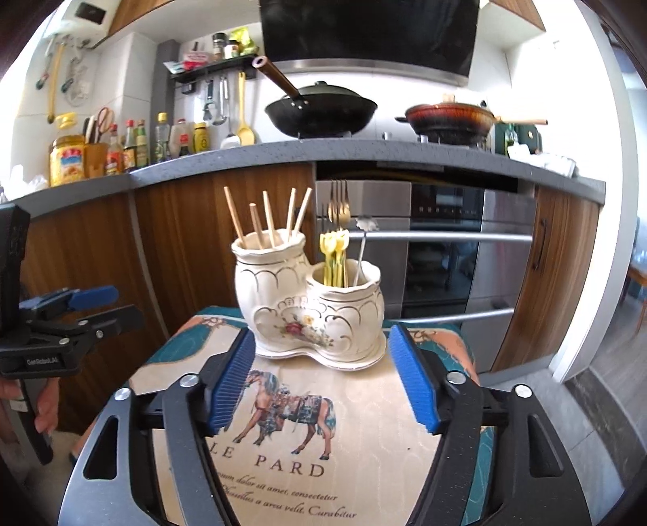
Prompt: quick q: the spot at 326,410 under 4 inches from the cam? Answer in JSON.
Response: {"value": false}

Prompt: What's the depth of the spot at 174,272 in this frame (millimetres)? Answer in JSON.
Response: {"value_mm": 561}

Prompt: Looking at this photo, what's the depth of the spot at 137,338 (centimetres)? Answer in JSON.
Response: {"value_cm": 50.0}

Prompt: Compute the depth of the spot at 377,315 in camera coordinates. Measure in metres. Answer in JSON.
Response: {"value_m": 0.256}

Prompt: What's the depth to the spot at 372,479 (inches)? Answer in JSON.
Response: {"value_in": 5.9}

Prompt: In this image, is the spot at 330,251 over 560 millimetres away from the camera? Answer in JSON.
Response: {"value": false}

